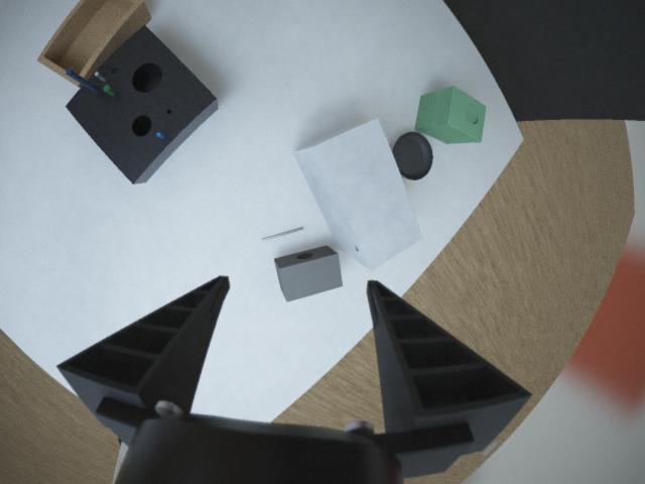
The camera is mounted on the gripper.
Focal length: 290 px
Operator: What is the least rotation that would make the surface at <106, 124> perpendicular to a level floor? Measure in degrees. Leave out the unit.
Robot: 90
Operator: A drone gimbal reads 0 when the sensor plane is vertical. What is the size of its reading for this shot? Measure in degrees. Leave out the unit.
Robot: 67
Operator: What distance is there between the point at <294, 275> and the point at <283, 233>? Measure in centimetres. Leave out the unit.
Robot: 6.2
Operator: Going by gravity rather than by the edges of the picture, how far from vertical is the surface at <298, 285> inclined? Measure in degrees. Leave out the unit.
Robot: 90
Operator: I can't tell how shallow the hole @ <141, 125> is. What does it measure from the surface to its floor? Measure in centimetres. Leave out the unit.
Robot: 3.8
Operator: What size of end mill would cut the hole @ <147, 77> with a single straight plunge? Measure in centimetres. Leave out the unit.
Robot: 3.6
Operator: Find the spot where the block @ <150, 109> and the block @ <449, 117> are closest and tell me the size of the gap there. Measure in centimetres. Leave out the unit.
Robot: 29.1
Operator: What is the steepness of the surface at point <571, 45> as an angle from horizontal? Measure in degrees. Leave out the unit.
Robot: 90
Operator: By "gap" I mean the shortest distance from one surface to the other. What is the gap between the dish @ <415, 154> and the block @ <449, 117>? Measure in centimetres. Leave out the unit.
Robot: 0.8
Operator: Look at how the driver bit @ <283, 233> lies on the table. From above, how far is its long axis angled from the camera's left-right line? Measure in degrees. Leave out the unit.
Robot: 13
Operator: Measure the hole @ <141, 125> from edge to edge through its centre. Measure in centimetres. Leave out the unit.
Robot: 2.4
